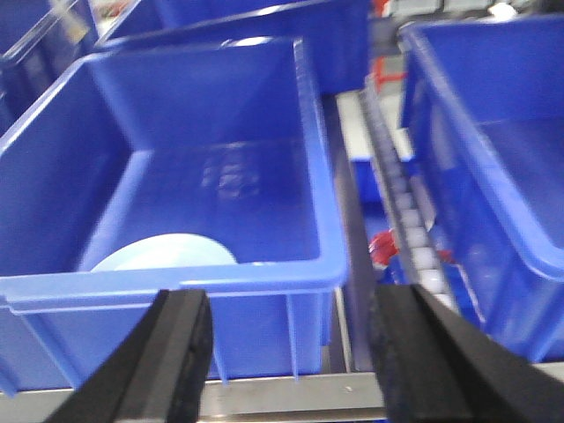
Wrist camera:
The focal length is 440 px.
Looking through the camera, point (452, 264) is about 52.4 cm away.
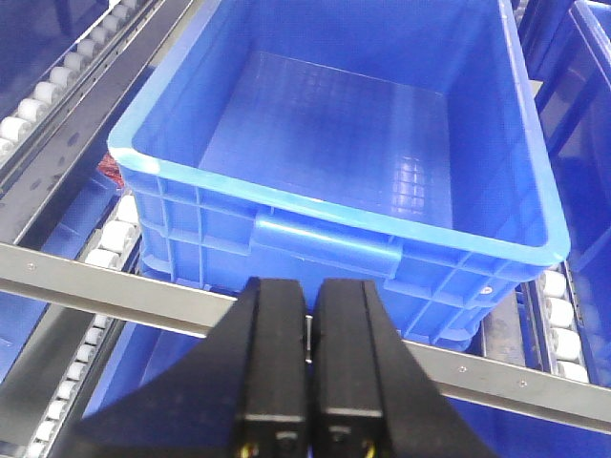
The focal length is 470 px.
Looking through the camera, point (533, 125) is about 40.1 cm away.
